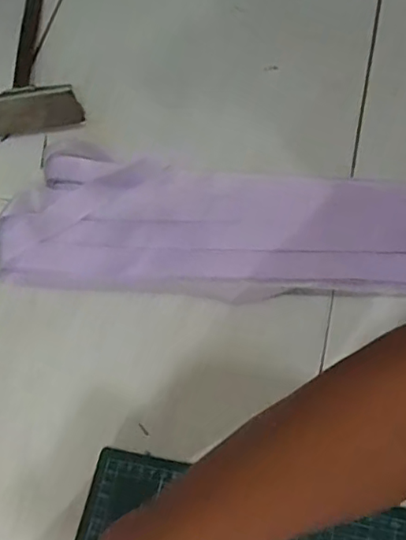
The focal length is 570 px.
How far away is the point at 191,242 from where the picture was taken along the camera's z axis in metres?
0.581

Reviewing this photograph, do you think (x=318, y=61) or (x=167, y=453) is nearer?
(x=167, y=453)

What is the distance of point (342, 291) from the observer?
0.551 m

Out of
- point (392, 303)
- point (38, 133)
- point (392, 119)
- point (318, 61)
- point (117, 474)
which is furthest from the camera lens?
point (392, 119)

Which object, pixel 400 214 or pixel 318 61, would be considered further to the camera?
pixel 318 61

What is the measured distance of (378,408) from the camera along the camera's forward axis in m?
0.286

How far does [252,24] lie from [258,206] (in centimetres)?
29.4

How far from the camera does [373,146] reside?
90.0 centimetres

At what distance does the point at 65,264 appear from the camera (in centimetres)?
57.6

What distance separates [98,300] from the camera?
0.560 metres

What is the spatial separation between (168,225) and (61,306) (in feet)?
0.434

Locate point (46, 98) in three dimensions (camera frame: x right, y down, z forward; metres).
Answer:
(-0.162, -0.180, 0.619)

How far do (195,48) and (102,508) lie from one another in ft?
2.026

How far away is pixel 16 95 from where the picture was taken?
618 millimetres

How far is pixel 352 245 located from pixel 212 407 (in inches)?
8.33

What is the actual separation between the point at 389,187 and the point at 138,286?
0.278m

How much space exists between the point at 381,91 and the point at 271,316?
47.4cm

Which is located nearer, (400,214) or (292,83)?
(400,214)

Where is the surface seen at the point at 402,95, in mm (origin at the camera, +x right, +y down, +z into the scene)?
(300, -261, 842)

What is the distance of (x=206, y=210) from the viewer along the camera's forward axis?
59.1 centimetres

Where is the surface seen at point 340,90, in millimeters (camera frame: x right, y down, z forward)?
(191, -247, 781)

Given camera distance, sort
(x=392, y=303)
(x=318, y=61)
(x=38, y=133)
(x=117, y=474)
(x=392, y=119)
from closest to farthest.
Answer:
1. (x=117, y=474)
2. (x=392, y=303)
3. (x=38, y=133)
4. (x=318, y=61)
5. (x=392, y=119)

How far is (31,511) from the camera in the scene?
1.620 feet
